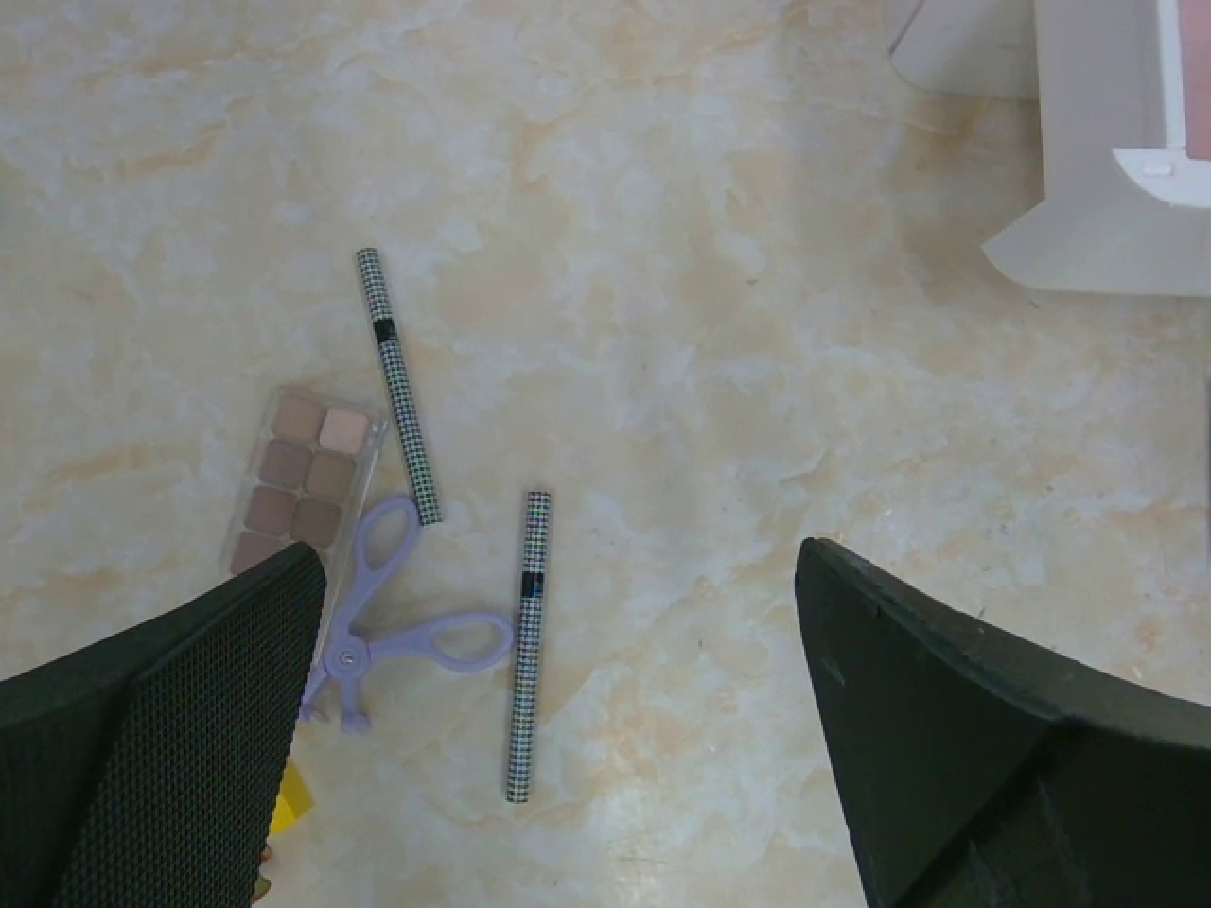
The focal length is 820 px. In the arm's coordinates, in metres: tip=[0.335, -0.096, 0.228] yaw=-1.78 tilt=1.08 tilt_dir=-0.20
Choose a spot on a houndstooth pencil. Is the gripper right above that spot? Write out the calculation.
Houndstooth pencil: pixel (375, 288)
Where the gripper would land: (567, 599)
Offset right in the picture ≈ -0.086 m
Offset up in the picture ≈ 0.139 m
Picture right, in the arm's axes = (cos(yaw), sin(yaw)) = (cos(-1.78), sin(-1.78)) = (-0.208, -0.978)
Picture up, in the arm's axes = (-sin(yaw), cos(yaw)) = (0.978, -0.208)
Move = offset right × picture right + offset up × picture up = -0.086 × (-0.208, -0.978) + 0.139 × (0.978, -0.208) = (0.154, 0.055) m
Goal = tip + move = (0.335, -0.096) + (0.154, 0.055) = (0.489, -0.041) m
Distance to move = √(0.154² + 0.055²) = 0.164 m
Lined up (within 0.02 m)? 0.164 ≥ 0.02, so no
